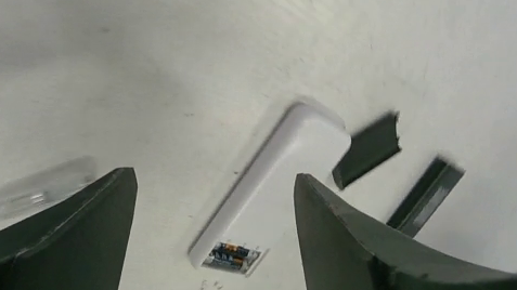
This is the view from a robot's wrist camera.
Question: Estimate the distance between the fingertips and the black remote located at (425,195). Report lengths in millimeters. Leave out the unit.
Answer: 290

